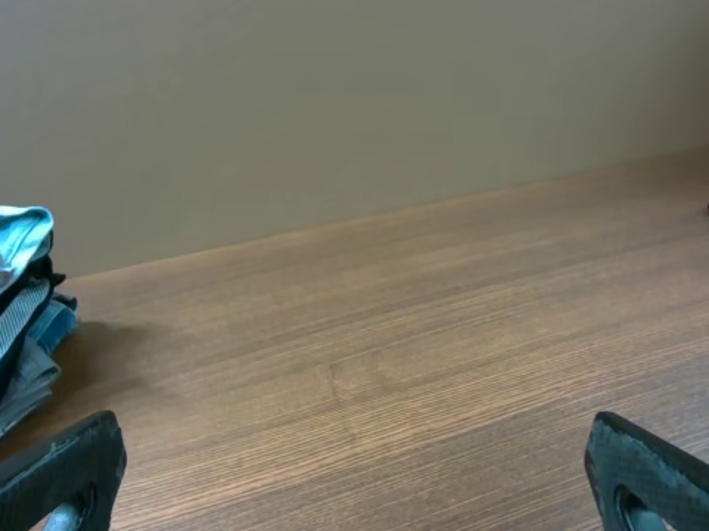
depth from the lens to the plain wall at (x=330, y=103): 56.7 centimeters.
